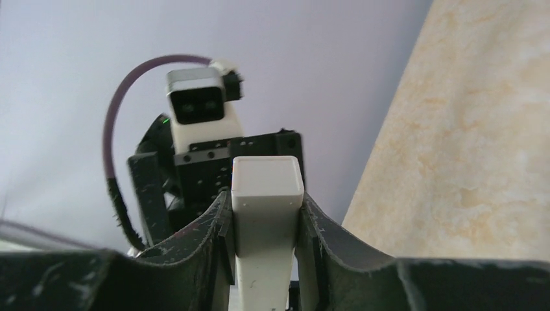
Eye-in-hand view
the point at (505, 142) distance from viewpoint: 34.9 cm.
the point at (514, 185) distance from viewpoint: 32.2 cm.
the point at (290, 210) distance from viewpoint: 11.2 cm.
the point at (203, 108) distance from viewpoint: 23.3 cm.
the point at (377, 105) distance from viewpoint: 72.9 cm.
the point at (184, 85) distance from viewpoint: 21.3 cm.
